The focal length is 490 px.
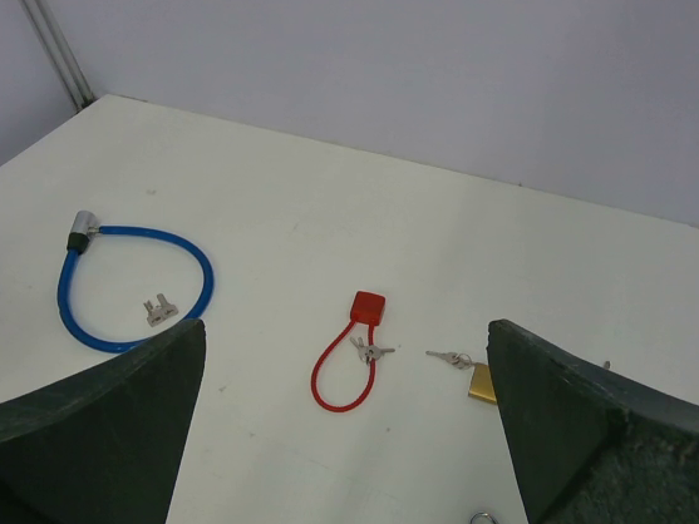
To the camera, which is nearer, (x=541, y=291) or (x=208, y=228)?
(x=541, y=291)

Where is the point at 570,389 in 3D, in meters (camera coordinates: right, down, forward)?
(0.042, 0.024, 0.093)

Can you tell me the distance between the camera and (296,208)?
26.65 inches

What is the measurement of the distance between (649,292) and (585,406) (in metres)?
0.55

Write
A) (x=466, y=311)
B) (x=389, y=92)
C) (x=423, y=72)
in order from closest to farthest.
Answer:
(x=466, y=311), (x=423, y=72), (x=389, y=92)

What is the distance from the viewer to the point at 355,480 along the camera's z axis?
0.43 meters

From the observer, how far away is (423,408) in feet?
1.55

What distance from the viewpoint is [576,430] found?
9.1 centimetres

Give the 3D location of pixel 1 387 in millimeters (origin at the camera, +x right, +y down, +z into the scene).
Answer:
(-368, 134, 511)

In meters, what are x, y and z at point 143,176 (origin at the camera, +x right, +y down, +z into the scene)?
(-0.314, -0.131, 0.749)

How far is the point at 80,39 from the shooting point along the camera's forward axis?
2.802 feet

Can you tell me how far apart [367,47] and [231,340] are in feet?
1.33

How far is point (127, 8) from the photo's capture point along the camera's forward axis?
0.76 m

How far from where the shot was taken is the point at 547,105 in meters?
0.59

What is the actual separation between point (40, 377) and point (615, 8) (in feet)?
2.31

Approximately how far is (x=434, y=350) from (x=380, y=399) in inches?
3.16

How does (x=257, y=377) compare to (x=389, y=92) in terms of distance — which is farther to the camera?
(x=389, y=92)

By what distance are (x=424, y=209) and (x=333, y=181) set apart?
143 mm

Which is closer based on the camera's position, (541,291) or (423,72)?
(541,291)

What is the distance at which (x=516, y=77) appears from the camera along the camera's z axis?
1.906ft

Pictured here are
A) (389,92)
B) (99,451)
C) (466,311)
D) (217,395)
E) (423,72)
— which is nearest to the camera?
(99,451)

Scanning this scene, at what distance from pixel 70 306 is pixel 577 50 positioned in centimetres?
64.8

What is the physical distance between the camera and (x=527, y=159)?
0.65 meters
